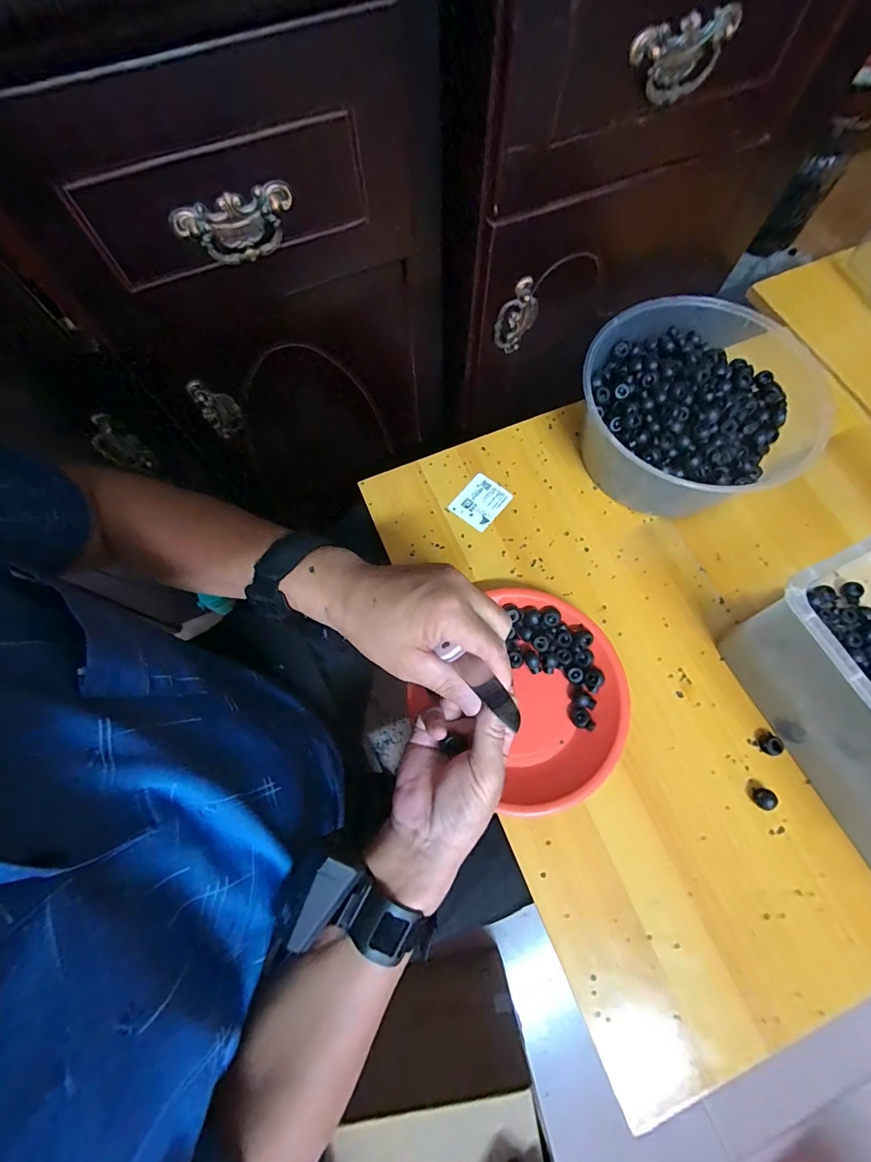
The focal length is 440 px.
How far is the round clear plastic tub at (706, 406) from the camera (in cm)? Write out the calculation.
Endpoints: (585, 406), (833, 406)
Real size ≈ 26.5 cm
Size in pixels = 833 − 585 = 248 px
Distance from the camera = focal length × real size ÷ size in pixels = 440 × 26.5 ÷ 248 = 47.0 cm
